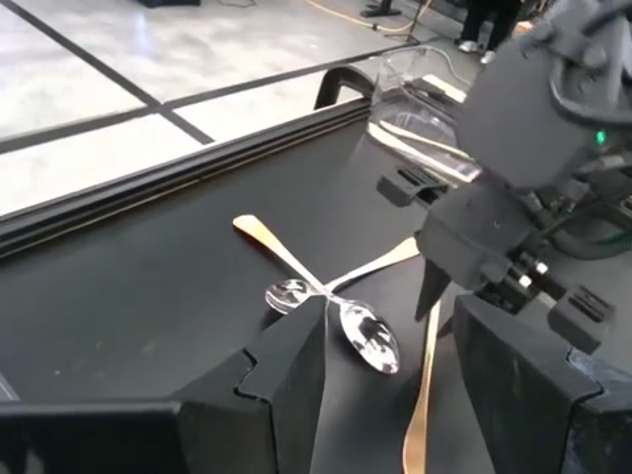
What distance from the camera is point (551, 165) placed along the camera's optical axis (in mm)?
178

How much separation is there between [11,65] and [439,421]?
8.345ft

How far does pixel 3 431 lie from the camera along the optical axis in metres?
0.037

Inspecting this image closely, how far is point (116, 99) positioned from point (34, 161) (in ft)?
1.957

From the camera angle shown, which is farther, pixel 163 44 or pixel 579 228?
pixel 163 44

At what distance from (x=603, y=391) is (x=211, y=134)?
7.026ft

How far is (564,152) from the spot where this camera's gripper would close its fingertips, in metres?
0.124

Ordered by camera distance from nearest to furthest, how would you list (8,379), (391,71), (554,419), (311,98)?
1. (554,419)
2. (8,379)
3. (391,71)
4. (311,98)

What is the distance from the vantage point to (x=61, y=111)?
1.936 meters

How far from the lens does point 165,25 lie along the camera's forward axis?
2926 mm

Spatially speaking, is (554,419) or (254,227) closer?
(554,419)

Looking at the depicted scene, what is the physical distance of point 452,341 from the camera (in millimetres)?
364

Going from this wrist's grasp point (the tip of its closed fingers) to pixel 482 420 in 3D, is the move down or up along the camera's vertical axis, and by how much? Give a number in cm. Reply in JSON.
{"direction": "down", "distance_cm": 1.8}

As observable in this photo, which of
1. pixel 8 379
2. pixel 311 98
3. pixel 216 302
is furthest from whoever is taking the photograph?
pixel 311 98

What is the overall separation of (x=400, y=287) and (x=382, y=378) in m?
0.102

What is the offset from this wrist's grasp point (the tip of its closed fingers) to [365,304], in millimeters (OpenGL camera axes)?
(22, -36, -245)

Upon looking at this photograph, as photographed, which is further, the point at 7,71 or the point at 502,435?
the point at 7,71

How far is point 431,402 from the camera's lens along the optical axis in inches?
12.46

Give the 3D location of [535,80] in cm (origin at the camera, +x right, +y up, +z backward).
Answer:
(9.5, 6.8, -17.6)

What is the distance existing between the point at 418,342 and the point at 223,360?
160mm

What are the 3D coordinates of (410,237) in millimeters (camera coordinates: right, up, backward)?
(103, -1, -459)

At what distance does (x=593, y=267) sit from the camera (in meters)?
0.500

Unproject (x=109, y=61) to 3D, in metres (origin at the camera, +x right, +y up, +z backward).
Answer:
(-1.094, 0.939, -2.373)

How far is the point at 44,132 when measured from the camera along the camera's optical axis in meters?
1.794

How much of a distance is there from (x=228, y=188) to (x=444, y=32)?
4599 mm

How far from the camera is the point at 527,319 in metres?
0.406

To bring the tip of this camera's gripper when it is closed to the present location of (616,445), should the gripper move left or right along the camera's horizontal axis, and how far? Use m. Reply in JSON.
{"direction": "right", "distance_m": 0.016}
